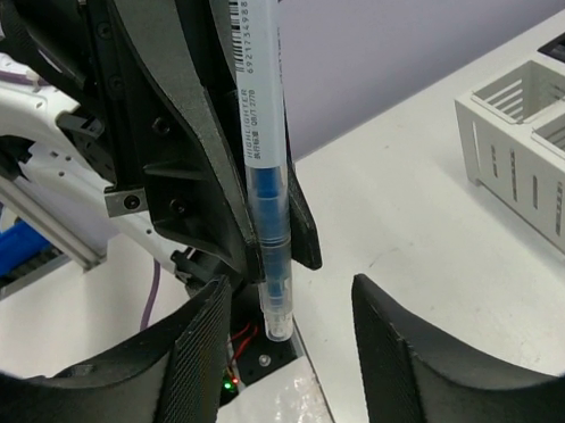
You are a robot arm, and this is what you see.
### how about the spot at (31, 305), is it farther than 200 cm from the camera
no

